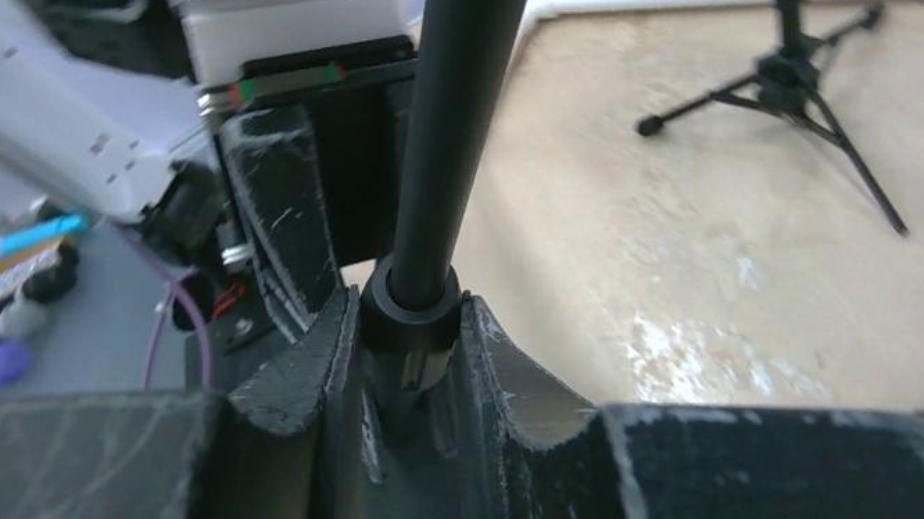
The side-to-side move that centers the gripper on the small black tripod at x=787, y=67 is 23.6 cm right.
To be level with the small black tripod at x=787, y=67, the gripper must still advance 24.2 cm.
